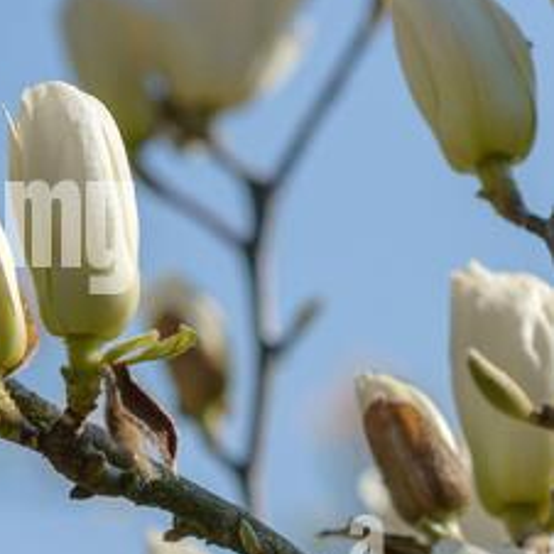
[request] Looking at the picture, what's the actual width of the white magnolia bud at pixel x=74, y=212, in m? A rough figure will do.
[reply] 0.03 m
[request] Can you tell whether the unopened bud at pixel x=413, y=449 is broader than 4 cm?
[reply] no
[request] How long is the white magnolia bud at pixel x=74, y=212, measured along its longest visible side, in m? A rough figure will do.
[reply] 0.06 m
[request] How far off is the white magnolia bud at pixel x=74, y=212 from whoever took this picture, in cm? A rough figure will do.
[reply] 75 cm
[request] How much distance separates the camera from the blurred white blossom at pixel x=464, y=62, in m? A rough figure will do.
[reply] 0.85 m
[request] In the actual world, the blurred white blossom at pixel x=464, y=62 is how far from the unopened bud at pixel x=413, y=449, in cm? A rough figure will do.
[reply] 10 cm
